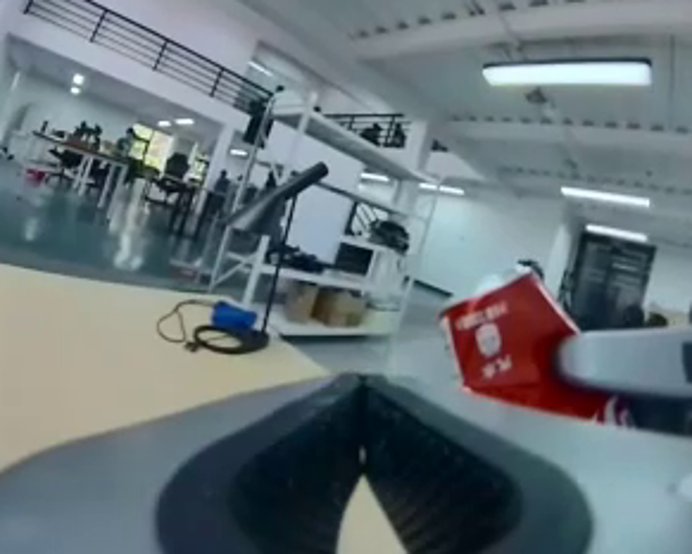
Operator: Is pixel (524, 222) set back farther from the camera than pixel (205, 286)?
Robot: Yes
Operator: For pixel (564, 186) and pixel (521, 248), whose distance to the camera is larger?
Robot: Pixel (521, 248) is farther.
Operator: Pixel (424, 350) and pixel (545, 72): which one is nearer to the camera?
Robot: Pixel (545, 72).
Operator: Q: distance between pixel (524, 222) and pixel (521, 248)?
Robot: Looks like 0.40 metres.
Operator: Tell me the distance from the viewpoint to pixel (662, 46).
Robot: Its depth is about 1.52 metres.
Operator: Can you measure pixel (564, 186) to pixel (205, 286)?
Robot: Looks like 4.58 metres.
